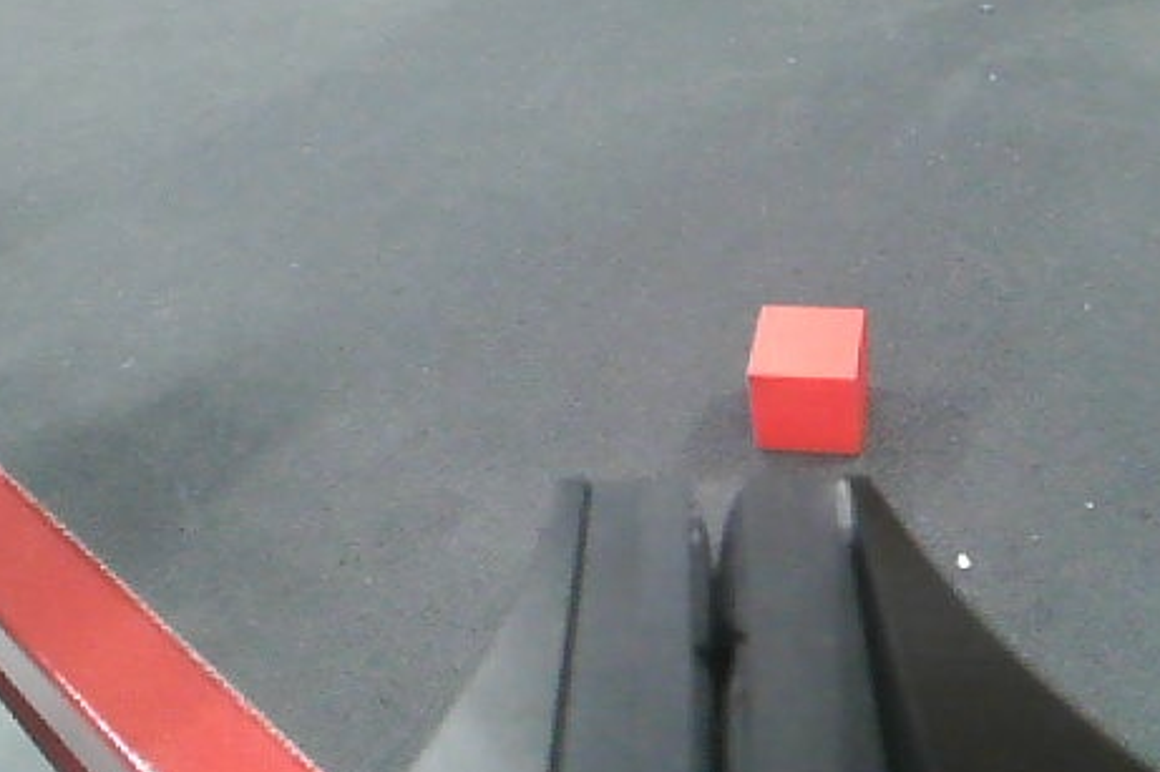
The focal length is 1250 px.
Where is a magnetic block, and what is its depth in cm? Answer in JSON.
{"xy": [811, 353], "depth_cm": 39.7}
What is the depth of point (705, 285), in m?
0.481
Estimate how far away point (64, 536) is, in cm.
41.8
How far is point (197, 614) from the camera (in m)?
0.385
